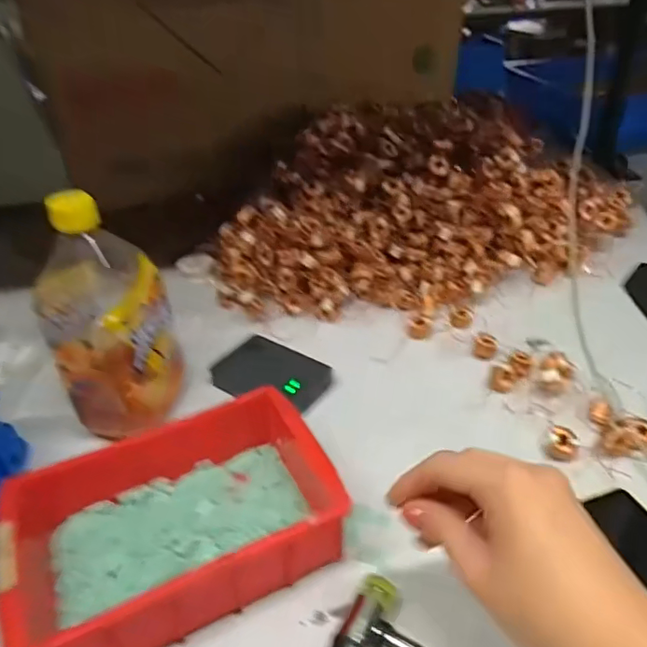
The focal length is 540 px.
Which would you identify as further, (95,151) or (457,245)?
(95,151)

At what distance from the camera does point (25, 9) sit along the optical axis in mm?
660

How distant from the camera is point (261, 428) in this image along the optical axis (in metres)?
0.445

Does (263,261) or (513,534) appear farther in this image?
(263,261)

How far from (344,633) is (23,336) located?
1.411 ft

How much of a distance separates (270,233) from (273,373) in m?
0.191

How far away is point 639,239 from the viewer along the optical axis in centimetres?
70.6

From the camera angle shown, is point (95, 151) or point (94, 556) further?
point (95, 151)

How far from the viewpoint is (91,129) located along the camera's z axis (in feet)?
2.435

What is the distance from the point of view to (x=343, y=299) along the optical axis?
606mm

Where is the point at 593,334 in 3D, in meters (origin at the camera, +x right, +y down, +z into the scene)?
(0.281, 0.012, 0.554)

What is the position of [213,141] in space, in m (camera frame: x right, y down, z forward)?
(-0.167, -0.276, 0.826)

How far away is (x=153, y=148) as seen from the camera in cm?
78.9

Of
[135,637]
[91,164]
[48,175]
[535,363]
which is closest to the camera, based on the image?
[135,637]

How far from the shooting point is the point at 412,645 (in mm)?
313

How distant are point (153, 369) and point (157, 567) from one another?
157 millimetres

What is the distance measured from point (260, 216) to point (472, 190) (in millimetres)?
251

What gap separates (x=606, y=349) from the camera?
0.535 m

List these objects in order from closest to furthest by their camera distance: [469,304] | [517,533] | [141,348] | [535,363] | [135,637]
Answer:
[517,533]
[135,637]
[141,348]
[535,363]
[469,304]

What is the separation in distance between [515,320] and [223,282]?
0.342 metres

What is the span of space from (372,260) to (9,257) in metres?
0.767

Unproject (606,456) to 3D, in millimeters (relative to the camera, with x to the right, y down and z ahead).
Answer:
(225, 106, 423)

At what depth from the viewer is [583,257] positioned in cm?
65.7
